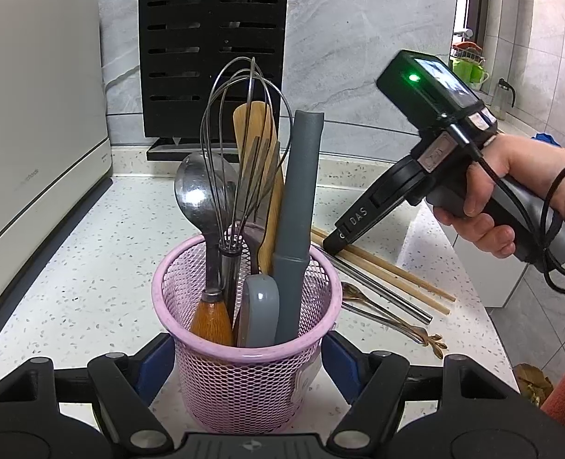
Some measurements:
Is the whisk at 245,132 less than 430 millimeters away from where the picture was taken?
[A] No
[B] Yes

[B] Yes

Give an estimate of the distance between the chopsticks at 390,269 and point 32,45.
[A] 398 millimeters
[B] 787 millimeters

[A] 398 millimeters

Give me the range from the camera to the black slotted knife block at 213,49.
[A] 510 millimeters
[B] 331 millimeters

[B] 331 millimeters

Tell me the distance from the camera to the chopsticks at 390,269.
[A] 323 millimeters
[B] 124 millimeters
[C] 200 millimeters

[A] 323 millimeters

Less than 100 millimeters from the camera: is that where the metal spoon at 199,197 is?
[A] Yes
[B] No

[B] No

